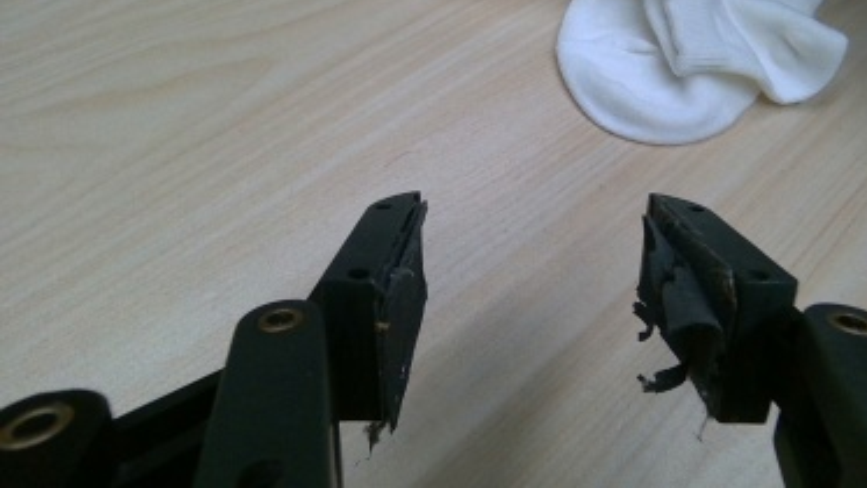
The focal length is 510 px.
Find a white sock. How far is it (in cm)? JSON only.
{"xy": [693, 31], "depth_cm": 17.0}
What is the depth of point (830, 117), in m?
0.180
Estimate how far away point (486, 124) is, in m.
0.163
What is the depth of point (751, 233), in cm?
15.1
